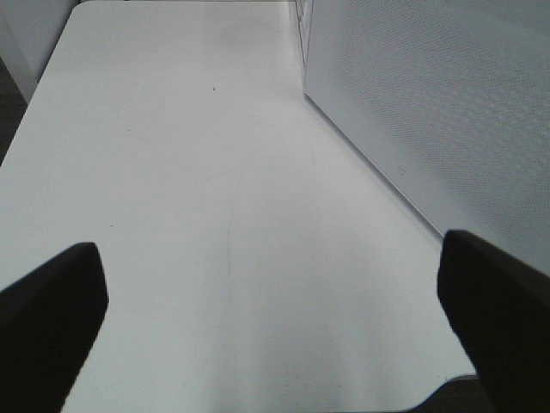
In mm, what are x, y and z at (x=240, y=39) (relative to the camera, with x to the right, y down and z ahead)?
(-51, -225, 646)

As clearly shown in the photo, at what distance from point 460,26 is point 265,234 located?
0.807ft

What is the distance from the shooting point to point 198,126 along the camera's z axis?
0.52m

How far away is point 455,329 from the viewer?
0.12 m

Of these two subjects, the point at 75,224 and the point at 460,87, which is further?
the point at 75,224

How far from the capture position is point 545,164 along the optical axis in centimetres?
28.4

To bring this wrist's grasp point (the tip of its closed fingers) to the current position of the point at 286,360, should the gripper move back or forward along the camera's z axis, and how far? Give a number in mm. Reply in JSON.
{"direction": "forward", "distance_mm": 228}

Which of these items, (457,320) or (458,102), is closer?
(457,320)

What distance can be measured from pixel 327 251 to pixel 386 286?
62 millimetres

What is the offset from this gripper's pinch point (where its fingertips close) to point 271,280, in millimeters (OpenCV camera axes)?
(-1, 55, 273)

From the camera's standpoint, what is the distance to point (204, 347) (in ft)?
1.16

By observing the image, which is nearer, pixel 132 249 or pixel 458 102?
pixel 458 102

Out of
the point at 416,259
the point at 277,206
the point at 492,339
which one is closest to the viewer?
the point at 492,339

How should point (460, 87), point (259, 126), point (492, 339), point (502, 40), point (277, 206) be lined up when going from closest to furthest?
1. point (492, 339)
2. point (502, 40)
3. point (460, 87)
4. point (277, 206)
5. point (259, 126)

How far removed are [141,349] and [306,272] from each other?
15.7 cm

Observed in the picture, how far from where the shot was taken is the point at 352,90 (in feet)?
1.49

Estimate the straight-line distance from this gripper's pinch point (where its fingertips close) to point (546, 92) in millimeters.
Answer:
240

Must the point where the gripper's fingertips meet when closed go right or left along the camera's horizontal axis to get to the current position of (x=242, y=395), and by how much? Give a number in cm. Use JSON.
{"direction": "left", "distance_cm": 2.4}

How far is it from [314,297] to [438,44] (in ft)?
0.77

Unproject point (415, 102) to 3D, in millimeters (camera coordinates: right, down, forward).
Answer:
(125, -75, 375)

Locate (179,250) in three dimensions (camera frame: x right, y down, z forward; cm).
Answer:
(-9.2, 6.1, 41.2)

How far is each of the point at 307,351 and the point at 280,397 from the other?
0.04m

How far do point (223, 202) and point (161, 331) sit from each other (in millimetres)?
144

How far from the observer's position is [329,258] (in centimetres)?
40.9

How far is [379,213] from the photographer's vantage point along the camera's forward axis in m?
0.44

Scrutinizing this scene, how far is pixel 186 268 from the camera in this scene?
400mm

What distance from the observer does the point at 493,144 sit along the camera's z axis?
0.32 metres
